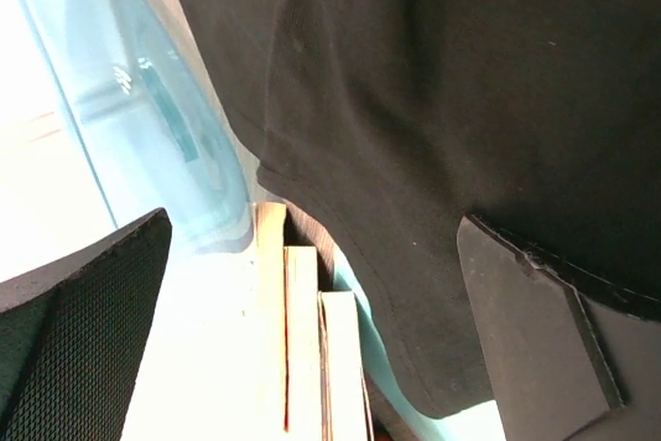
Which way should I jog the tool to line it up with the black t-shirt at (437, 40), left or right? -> Right
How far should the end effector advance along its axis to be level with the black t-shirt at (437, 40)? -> 1.5 centimeters
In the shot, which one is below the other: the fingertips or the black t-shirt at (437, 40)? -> The fingertips
